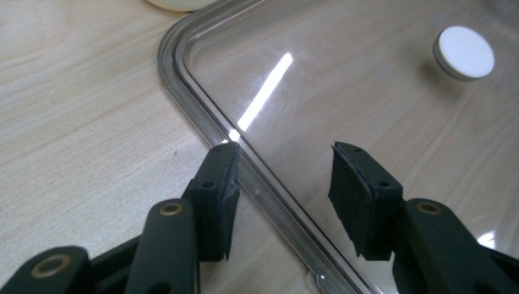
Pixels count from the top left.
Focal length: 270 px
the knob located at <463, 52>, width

It's about 3.8 cm across.

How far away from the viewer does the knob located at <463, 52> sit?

The depth is 16.4 cm.

